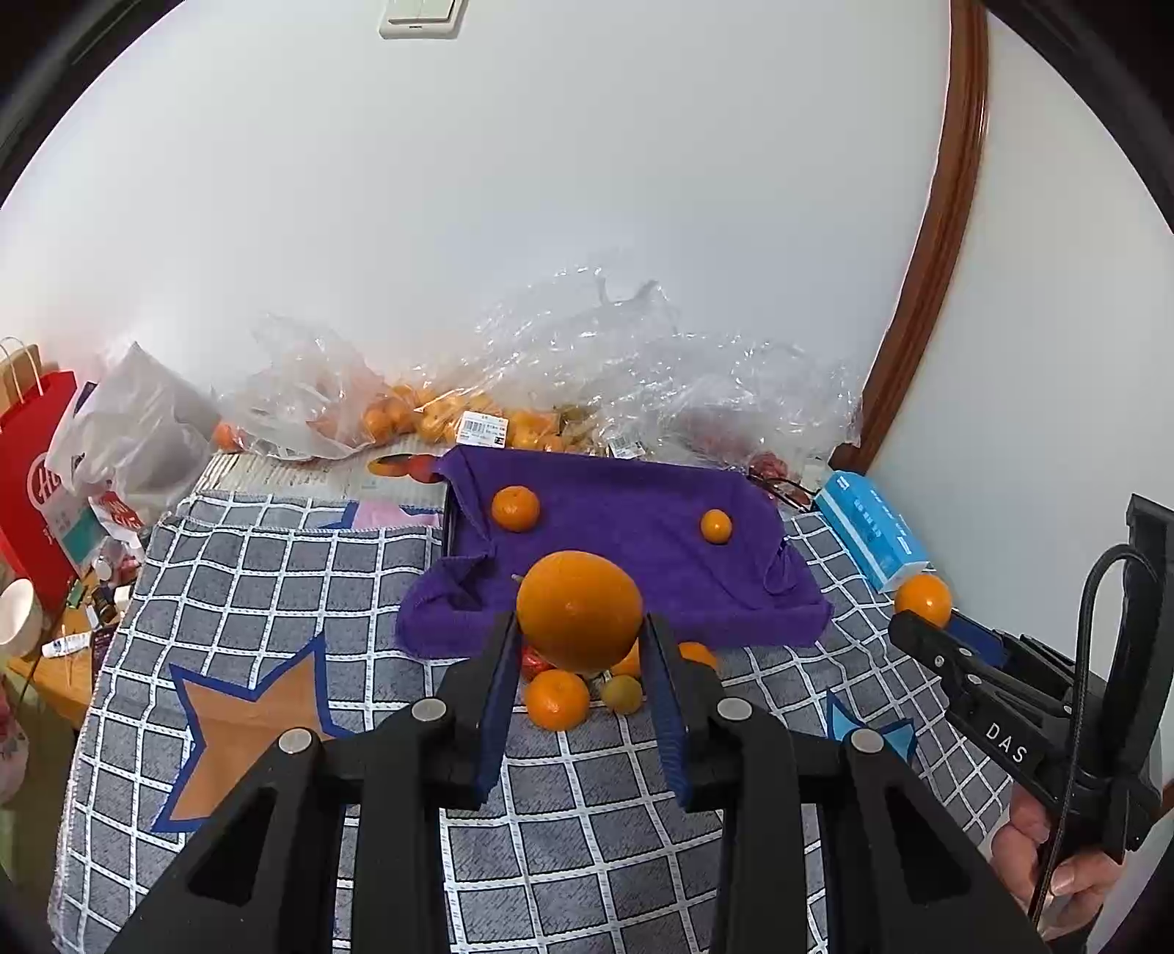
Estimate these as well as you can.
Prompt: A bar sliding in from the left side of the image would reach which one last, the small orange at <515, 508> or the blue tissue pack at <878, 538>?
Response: the blue tissue pack

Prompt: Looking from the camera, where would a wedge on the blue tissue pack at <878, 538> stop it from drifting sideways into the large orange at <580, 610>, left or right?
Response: left

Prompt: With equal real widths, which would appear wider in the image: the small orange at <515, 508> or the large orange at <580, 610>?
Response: the large orange

